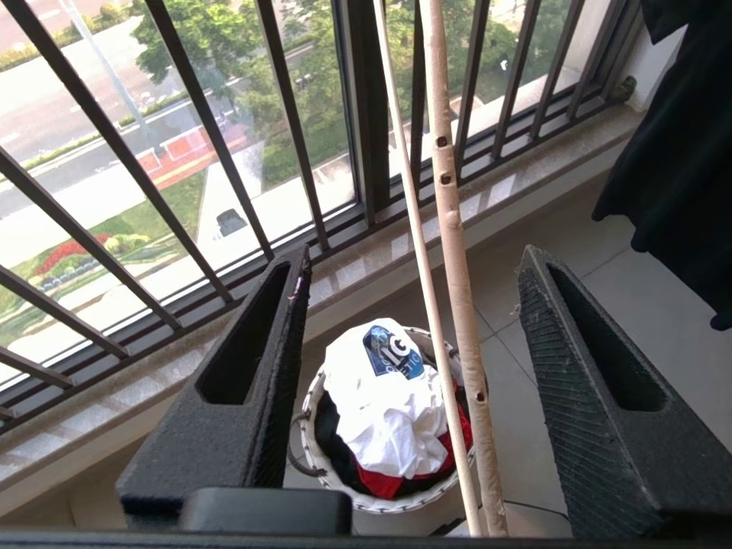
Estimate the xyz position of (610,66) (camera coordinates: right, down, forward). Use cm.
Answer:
(63.3, -53.8, 128.1)

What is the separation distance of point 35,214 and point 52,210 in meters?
0.04

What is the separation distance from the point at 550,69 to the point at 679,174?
0.50 metres

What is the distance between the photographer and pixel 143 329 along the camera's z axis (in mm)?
1106

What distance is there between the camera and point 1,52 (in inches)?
21.21

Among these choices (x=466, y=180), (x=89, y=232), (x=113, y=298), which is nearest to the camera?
(x=89, y=232)

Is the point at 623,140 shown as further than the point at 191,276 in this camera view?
Yes

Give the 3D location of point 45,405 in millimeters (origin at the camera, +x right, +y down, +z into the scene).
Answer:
(-666, 272, 1038)

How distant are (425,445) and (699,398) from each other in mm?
850

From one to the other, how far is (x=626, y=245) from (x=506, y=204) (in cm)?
45.9

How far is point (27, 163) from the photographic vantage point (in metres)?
0.67

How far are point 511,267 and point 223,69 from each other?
3.329 ft

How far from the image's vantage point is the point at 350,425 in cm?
93.4

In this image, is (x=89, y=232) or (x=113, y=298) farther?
(x=113, y=298)

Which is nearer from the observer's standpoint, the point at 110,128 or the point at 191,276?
the point at 110,128

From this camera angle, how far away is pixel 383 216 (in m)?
1.21

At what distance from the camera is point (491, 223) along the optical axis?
1389 mm

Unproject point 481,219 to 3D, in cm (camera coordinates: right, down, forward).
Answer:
(29.6, -14.2, 127.3)

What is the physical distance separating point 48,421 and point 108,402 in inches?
5.14

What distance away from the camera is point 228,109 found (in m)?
0.77

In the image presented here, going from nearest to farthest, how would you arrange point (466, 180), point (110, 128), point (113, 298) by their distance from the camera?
point (110, 128), point (113, 298), point (466, 180)

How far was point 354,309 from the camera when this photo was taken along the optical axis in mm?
1330

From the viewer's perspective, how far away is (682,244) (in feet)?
2.69
